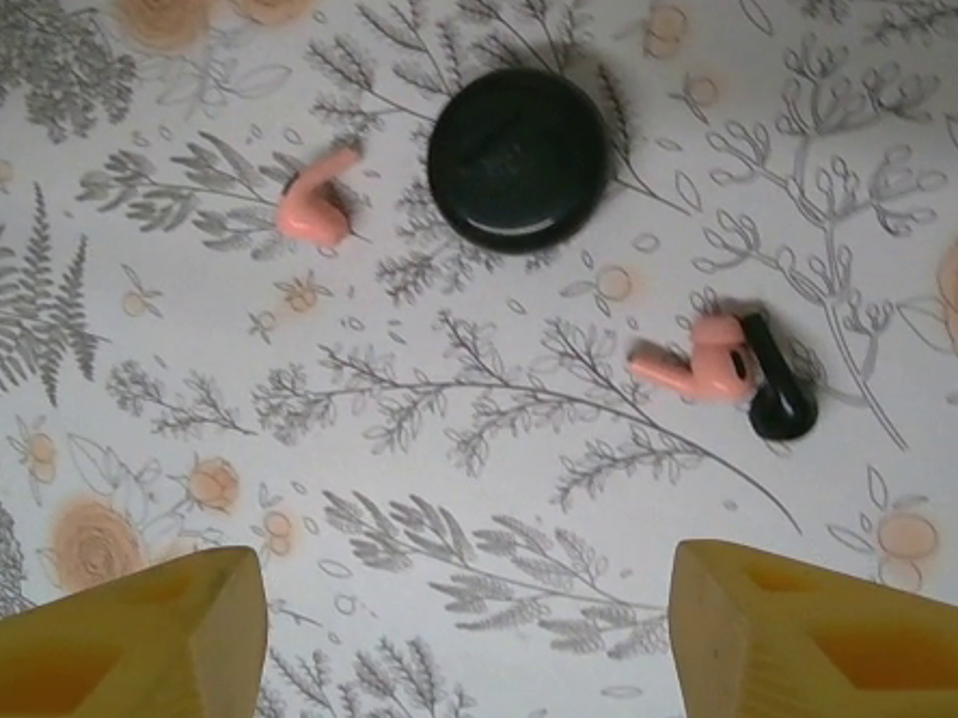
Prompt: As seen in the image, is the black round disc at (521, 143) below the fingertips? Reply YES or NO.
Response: NO

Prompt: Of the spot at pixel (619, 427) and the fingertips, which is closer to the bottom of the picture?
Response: The fingertips

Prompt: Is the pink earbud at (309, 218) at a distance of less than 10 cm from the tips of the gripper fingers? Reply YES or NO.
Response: NO

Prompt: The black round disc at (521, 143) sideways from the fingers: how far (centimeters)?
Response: Right by 1.6 cm

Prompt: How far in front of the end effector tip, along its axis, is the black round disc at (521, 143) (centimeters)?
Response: Approx. 13.7 cm

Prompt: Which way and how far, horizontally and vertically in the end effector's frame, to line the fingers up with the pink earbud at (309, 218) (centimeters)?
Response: Left by 4.3 cm, down by 2.0 cm

